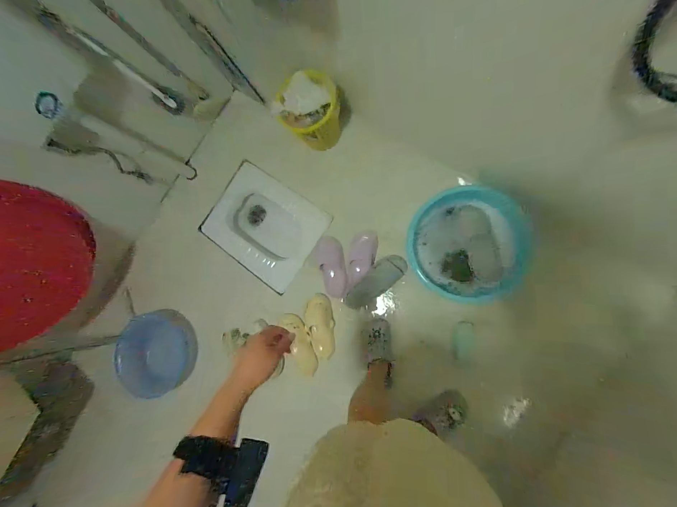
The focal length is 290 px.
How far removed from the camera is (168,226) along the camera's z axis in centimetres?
130.6

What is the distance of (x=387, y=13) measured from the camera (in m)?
0.924

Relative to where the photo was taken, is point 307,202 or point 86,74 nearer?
point 86,74

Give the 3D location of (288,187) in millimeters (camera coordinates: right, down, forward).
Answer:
(-247, -323, 1414)

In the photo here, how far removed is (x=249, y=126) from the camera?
1.492m

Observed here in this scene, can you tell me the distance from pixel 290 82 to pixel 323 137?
219mm

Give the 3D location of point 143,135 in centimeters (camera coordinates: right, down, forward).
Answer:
(-78.2, -47.1, 114.6)

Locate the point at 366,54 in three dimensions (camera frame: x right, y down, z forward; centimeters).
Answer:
(10.2, -70.5, 101.2)

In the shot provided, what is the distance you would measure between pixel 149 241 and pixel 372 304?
0.958 m

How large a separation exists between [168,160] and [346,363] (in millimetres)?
1200

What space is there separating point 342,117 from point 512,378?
1161mm

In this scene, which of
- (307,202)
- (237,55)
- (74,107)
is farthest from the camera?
(307,202)

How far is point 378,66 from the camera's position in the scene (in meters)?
1.028

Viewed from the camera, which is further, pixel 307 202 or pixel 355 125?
pixel 307 202

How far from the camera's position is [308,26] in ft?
3.105

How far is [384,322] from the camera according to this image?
3.779 feet

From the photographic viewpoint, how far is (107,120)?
998mm

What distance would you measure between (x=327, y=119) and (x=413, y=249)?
1.963 feet

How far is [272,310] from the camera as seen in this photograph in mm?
1209

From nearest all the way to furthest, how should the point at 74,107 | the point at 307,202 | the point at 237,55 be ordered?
the point at 74,107 → the point at 237,55 → the point at 307,202

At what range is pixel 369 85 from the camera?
1.074 m

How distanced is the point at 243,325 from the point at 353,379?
0.509 meters

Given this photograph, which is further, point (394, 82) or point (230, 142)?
point (230, 142)
